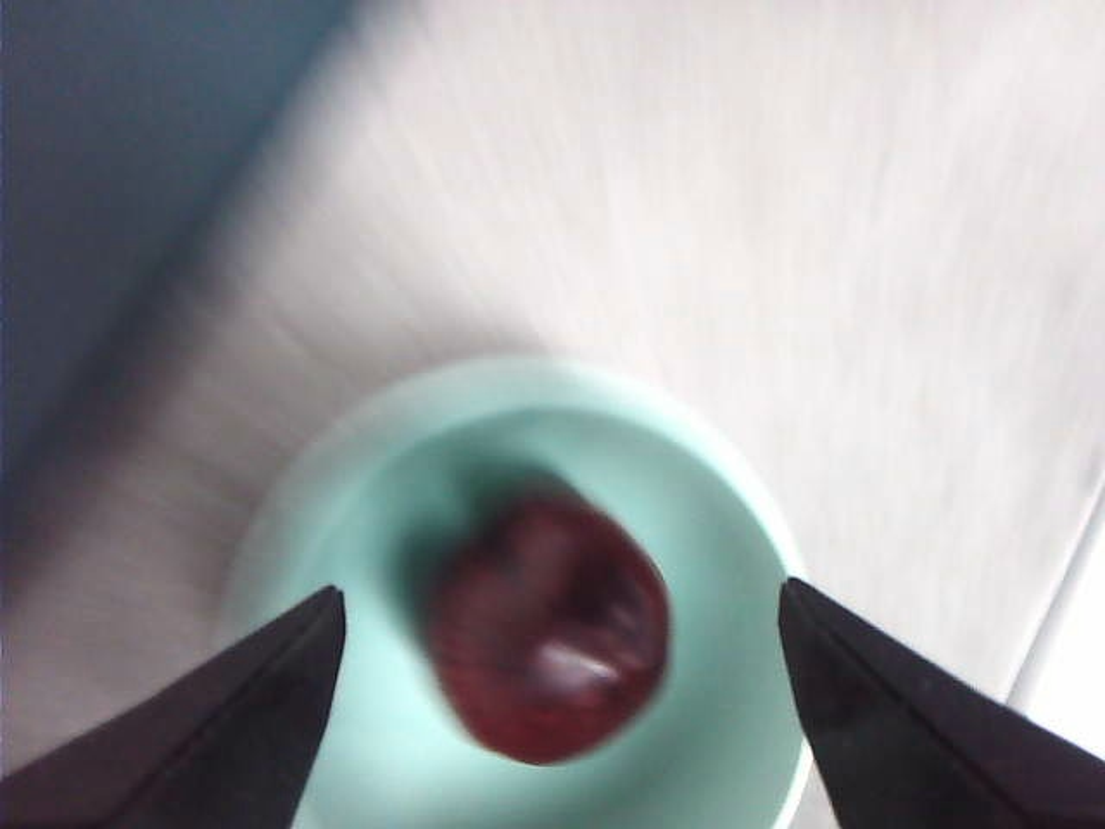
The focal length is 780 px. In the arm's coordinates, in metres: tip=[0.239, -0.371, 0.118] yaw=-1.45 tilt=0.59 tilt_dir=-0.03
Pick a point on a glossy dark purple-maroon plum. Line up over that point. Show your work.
Glossy dark purple-maroon plum: pixel (549, 603)
Spot straight below the gripper: (548, 601)
Offset right in the picture ~ 0.000 m
Offset up in the picture ~ 0.000 m
Picture right, in the arm's axes = (cos(yaw), sin(yaw)) = (cos(-1.45), sin(-1.45)) = (0.121, -0.993)
Picture up, in the arm's axes = (-sin(yaw), cos(yaw)) = (0.993, 0.121)
Move = offset right * picture right + offset up * picture up = 0.000 * (0.121, -0.993) + 0.000 * (0.993, 0.121) = (0.000, 0.000) m
Target = tip + move = (0.239, -0.371) + (0.000, 0.000) = (0.239, -0.371) m
Length of the move = sqrt(0.000**2 + 0.000**2) = 0.000 m
Already lined up (within 0.02 m)? 0.000 < 0.02, so yes
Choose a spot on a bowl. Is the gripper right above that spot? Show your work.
Bowl: pixel (731, 743)
Spot straight below the gripper: (548, 601)
Offset right in the picture ~ 0.046 m
Offset up in the picture ~ -0.034 m
Picture right, in the arm's axes = (cos(yaw), sin(yaw)) = (cos(-1.45), sin(-1.45)) = (0.121, -0.993)
Picture up, in the arm's axes = (-sin(yaw), cos(yaw)) = (0.993, 0.121)
Move = offset right * picture right + offset up * picture up = 0.046 * (0.121, -0.993) + (-0.034) * (0.993, 0.121) = (-0.028, -0.050) m
Target = tip + move = (0.239, -0.371) + (-0.028, -0.050) = (0.211, -0.421) m
Length of the move = sqrt((-0.028)**2 + (-0.050)**2) = 0.057 m
Lined up (within 0.02 m)? 0.057 >= 0.02, so no
